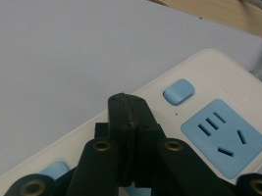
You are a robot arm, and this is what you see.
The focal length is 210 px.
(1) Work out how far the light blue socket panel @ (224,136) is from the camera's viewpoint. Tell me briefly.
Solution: 11.8 cm or so.
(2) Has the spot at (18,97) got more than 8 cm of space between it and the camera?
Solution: Yes
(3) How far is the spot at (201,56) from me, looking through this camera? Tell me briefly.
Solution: It's roughly 14.7 cm from the lens.
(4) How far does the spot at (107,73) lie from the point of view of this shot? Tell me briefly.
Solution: Estimated at 16.8 cm.
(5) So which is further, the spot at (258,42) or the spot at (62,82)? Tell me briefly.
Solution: the spot at (258,42)
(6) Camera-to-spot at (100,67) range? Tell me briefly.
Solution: Somewhere near 17.1 cm.
